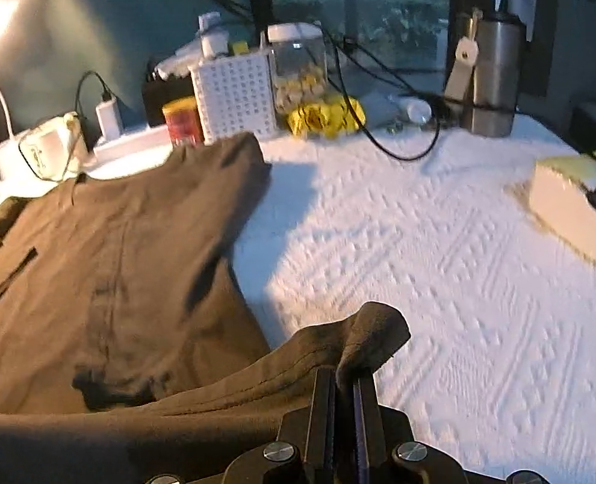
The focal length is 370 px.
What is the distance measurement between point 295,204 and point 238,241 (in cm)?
6.5

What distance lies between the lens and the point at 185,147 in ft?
1.344

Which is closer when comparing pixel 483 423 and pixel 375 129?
pixel 483 423

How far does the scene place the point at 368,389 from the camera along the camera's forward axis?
10.1 cm

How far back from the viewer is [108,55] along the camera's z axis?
46.3 cm

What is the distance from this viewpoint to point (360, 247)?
26.3cm

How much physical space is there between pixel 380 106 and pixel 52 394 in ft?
1.547

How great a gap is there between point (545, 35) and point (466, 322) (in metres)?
2.105

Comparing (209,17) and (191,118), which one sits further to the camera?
(191,118)

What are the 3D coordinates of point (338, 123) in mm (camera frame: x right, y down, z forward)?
(45, -141, 420)

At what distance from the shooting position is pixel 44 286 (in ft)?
0.896

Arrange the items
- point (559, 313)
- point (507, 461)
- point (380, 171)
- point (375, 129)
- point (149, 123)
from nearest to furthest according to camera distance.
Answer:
1. point (507, 461)
2. point (559, 313)
3. point (380, 171)
4. point (375, 129)
5. point (149, 123)

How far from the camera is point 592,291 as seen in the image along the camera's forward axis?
0.191 meters

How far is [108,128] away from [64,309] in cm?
35.7

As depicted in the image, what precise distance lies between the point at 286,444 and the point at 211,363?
12.4 cm

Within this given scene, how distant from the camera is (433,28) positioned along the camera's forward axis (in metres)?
0.512

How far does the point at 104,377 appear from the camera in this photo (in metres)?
0.190

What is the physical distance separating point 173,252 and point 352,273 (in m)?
0.136

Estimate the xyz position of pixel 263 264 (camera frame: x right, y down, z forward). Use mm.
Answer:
(-24, 16, 262)

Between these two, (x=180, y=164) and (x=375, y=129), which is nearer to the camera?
(x=180, y=164)

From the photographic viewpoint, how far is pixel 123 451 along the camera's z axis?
131 millimetres

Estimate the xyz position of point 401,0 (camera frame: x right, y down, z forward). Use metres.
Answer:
(0.150, -0.390, 0.485)

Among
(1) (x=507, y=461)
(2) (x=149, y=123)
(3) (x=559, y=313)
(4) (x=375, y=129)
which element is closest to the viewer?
(1) (x=507, y=461)
